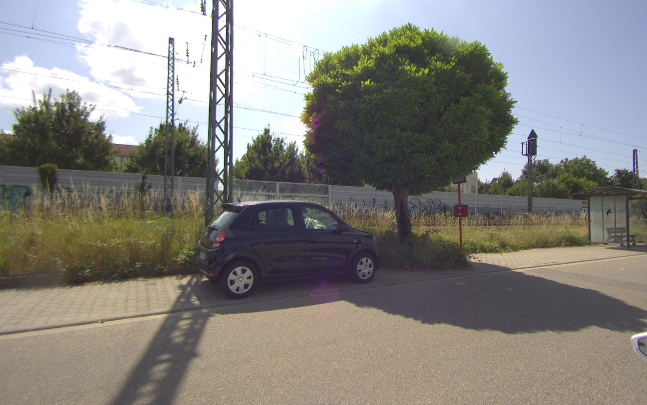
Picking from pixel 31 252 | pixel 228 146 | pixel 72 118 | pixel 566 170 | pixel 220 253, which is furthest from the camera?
pixel 566 170

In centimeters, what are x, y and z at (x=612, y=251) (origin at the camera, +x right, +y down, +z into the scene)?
(1094, 173, 1268)

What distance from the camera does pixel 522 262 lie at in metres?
9.64

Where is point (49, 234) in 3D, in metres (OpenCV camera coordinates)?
(-5.52, 0.57, 6.62)

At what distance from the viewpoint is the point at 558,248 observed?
13.4 metres

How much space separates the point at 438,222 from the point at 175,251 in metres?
10.3

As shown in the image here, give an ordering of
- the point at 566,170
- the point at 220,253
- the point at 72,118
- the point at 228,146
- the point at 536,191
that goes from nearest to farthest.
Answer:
the point at 220,253
the point at 228,146
the point at 72,118
the point at 536,191
the point at 566,170

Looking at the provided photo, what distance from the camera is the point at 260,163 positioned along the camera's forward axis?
98.8 ft

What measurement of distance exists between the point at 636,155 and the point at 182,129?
243 ft

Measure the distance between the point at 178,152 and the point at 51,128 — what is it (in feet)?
26.7

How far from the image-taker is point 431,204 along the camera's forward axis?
120 ft

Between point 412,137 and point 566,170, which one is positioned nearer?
point 412,137

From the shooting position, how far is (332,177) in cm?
1039

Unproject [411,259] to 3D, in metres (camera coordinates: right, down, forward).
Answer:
(2.08, 1.26, 8.01)

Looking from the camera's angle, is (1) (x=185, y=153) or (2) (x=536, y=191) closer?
(1) (x=185, y=153)

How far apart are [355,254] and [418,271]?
86.6 inches

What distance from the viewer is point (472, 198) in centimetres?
3984

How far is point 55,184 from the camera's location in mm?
20758

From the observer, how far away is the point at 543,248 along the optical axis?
13292 millimetres

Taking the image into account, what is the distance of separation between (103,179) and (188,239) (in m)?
18.7

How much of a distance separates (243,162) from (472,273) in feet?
86.5

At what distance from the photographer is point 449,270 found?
8233 millimetres

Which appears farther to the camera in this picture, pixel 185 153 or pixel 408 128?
pixel 185 153
